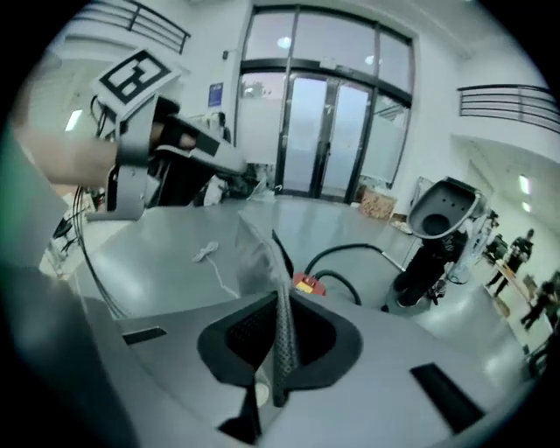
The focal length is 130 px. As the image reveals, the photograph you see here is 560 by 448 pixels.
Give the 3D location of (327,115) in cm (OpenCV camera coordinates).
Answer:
(80.7, -195.9, 190.6)

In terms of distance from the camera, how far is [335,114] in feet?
6.163

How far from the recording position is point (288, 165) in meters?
2.472

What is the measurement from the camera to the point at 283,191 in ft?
8.876

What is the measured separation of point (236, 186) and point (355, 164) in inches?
93.42

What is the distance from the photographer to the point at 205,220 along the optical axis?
1641mm

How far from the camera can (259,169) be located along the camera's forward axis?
261.9 centimetres

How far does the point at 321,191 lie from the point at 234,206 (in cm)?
173.1

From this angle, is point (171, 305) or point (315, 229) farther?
point (315, 229)

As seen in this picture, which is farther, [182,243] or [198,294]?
[182,243]

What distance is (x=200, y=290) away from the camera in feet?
2.688

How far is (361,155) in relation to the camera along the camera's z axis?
7.098 feet

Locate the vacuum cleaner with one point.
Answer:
(305, 283)

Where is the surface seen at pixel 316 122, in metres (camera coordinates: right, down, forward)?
(0.609, -1.846, 2.001)

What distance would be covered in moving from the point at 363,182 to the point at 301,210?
158.2 cm

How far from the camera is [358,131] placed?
6.479 feet

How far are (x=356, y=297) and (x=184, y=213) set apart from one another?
235.8 centimetres

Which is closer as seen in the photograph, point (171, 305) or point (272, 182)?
point (171, 305)
